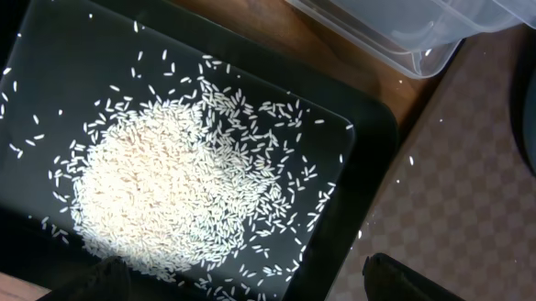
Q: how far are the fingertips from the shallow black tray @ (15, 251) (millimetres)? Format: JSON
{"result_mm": 184}
